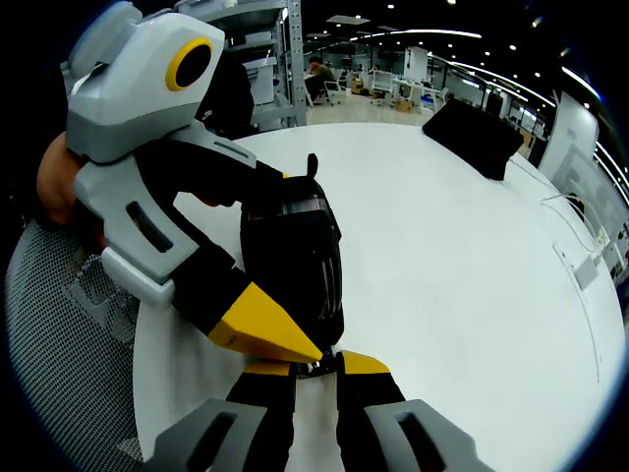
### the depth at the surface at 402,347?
approximately 0.130m

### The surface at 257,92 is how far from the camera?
approximately 0.925m

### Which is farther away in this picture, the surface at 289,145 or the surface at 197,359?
the surface at 289,145

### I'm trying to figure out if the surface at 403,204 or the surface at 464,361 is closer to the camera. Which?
the surface at 464,361

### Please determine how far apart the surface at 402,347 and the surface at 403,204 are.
approximately 0.159m

